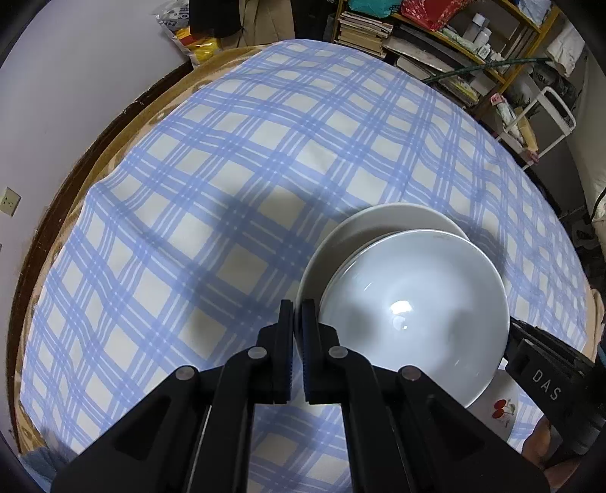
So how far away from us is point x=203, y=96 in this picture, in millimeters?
226 mm.
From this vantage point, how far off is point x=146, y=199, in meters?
0.177 m.
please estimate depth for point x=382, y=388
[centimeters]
6.4 cm.
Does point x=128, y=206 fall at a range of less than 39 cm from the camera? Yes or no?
Yes.
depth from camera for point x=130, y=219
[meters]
0.168 m.
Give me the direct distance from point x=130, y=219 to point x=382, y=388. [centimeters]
21.9 cm.
